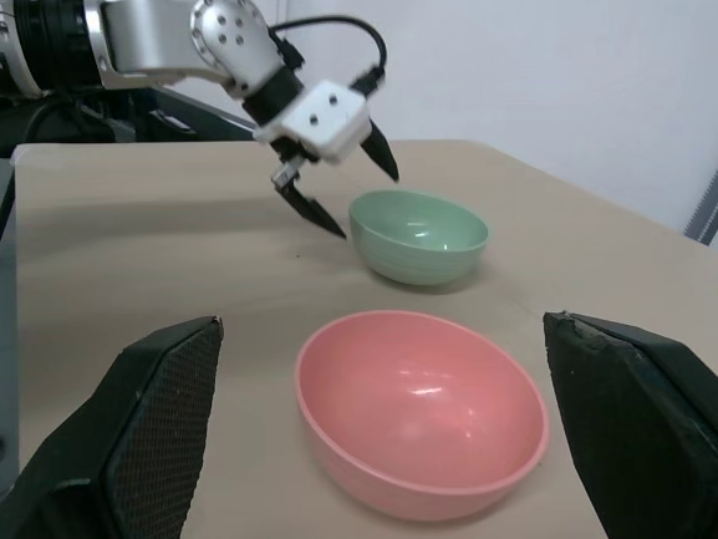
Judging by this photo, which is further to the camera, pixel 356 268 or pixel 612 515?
pixel 356 268

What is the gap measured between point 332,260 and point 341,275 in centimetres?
2.5

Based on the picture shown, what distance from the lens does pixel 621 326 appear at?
0.082m

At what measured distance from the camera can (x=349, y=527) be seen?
0.224 meters

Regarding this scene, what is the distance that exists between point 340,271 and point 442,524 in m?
0.231

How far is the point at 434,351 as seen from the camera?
12.32 inches

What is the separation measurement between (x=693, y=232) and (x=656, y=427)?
869 mm

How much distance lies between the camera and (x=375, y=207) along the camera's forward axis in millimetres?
476

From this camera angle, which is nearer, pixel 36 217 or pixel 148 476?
pixel 148 476

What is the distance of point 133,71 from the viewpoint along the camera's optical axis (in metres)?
0.315

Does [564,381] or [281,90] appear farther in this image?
[281,90]

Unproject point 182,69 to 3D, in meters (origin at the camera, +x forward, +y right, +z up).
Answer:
(0.319, -0.117, 0.132)

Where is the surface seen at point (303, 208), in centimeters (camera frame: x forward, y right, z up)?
(40.8, -4.7, 5.1)

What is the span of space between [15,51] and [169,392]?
0.326m

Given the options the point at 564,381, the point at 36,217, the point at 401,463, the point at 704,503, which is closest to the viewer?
the point at 704,503

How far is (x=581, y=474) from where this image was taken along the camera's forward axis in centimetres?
8.8

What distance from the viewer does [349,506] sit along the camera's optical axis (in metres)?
0.234

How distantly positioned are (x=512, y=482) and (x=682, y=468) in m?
0.167

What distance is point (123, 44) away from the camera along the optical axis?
1.007 ft

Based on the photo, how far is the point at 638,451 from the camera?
0.069 meters

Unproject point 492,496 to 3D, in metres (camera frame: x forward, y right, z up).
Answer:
(0.217, 0.059, -0.100)

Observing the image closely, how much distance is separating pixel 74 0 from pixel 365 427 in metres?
0.319

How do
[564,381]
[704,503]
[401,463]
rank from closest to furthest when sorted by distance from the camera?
[704,503] → [564,381] → [401,463]
